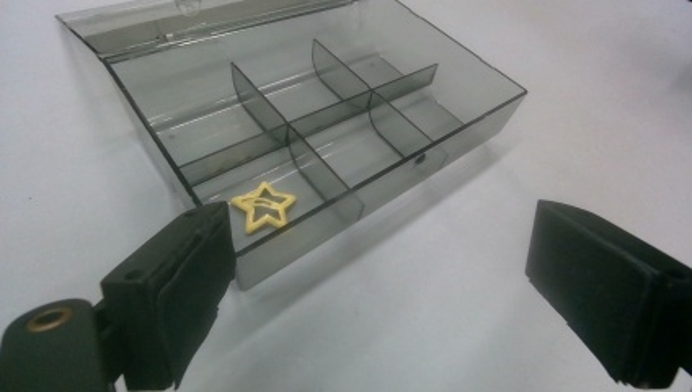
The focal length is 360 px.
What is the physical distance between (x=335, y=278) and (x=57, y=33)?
9.62 inches

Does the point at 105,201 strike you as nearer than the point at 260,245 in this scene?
No

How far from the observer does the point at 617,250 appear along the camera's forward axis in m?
0.068

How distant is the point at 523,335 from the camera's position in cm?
16.2

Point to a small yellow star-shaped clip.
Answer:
[265,204]

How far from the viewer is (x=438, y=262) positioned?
0.178 metres

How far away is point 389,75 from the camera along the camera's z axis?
0.262 meters

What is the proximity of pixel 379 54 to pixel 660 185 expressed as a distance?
216mm

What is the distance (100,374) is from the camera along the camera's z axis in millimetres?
46

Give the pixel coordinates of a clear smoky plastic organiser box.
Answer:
(327,129)

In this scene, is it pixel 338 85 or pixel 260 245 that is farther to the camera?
pixel 338 85

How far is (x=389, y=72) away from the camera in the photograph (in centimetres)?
26.4

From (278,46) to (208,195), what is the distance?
138mm

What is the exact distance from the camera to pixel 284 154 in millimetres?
194

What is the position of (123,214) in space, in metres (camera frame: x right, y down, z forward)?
(-0.105, 0.009, 0.165)

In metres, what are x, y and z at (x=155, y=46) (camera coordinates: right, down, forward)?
(-0.094, -0.074, 0.175)

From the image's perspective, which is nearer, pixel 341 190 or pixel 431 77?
pixel 341 190

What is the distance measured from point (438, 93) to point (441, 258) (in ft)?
0.411

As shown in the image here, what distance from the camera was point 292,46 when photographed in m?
0.260
